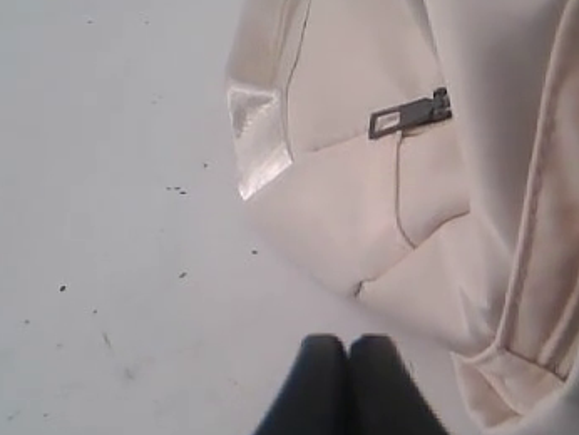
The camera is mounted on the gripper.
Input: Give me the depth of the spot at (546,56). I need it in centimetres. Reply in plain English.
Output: Roughly 14.4 centimeters.
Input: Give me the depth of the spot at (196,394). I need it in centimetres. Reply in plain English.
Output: Depth: 25.8 centimeters.
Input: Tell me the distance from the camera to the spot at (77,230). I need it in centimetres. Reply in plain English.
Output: The depth is 31.1 centimeters.
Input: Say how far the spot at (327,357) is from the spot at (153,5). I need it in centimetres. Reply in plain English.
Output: 33.2 centimeters
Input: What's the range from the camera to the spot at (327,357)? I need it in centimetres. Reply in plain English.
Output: About 10.8 centimeters from the camera.
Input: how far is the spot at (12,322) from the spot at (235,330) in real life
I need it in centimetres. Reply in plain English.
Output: Approximately 7.6 centimeters.
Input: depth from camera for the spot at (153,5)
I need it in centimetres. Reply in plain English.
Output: Somewhere near 40.7 centimeters.
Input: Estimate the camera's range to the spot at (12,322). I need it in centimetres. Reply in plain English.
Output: The spot at (12,322) sits about 28.6 centimeters away.
